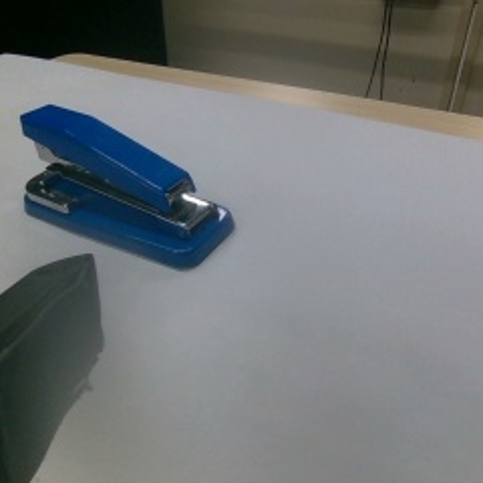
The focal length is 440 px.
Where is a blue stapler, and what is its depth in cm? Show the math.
Position in the image: (109, 192)
Edges: (100, 240), (139, 143)
Apparent span = √((139 - 100)² + (240 - 143)²) = 105 px
True span ≈ 5.8 cm
Depth = focal length × true span / apparent span = 440 × 5.8 / 105 = 24.3 cm
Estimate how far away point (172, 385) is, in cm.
17.6
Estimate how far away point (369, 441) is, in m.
0.155
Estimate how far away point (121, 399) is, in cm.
17.1
